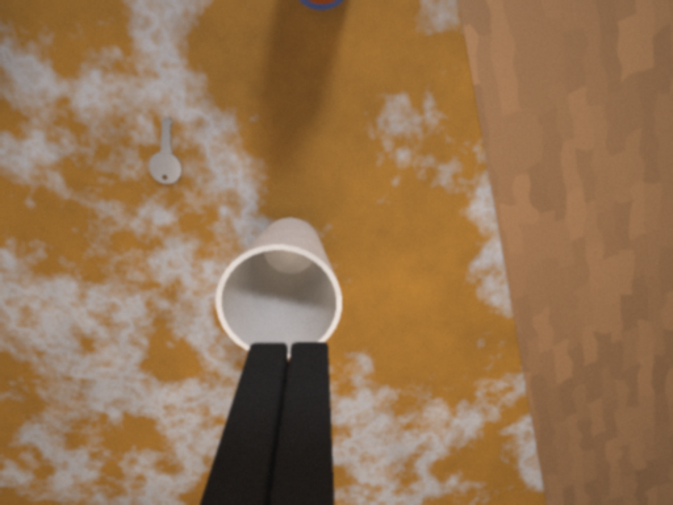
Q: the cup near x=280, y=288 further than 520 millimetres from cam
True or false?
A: false
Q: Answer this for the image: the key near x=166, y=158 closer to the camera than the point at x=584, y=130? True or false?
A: true
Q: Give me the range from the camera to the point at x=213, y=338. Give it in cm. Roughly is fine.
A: approx. 35 centimetres
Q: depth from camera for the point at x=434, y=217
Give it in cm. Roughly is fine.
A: approx. 33 centimetres
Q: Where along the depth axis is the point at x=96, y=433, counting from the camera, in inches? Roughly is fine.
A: approx. 15 inches
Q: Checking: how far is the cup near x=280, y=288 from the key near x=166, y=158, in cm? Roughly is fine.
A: approx. 13 centimetres
